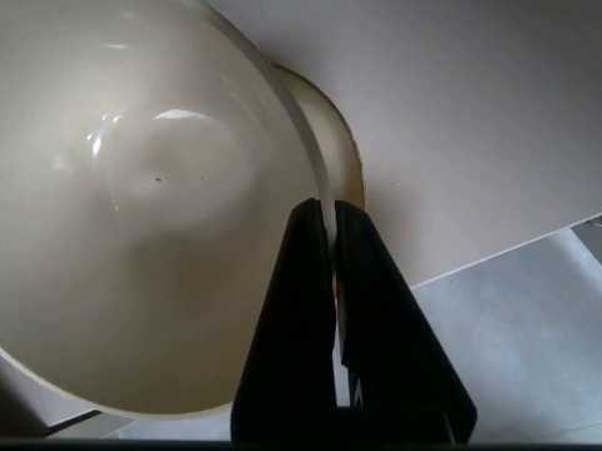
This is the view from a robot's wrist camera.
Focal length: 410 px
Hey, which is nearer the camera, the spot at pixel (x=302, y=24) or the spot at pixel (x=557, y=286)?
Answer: The spot at pixel (x=302, y=24) is the nearer one.
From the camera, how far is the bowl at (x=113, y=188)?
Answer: About 18.6 cm.
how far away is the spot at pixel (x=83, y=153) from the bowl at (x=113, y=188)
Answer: That's roughly 1.9 cm.
